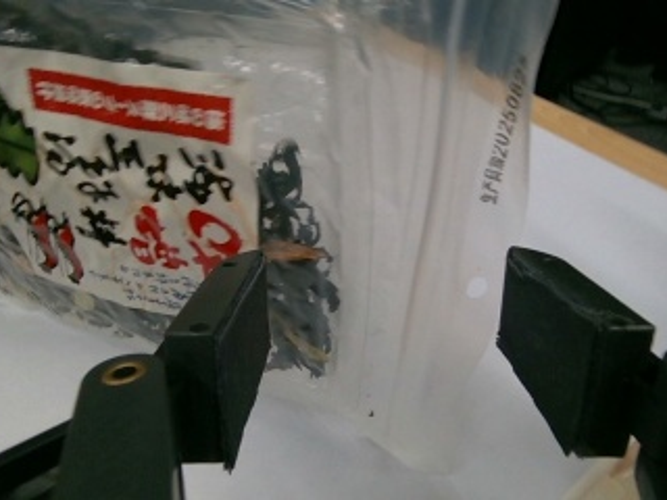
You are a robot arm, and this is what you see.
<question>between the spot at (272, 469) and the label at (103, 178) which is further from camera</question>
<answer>the spot at (272, 469)</answer>
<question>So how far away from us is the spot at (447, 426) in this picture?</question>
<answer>about 0.203 metres</answer>
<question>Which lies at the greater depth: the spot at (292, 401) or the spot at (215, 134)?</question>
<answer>the spot at (292, 401)</answer>
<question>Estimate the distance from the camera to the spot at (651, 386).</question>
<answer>about 0.066 metres</answer>
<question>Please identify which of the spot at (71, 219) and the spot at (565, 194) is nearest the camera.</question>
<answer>the spot at (71, 219)</answer>
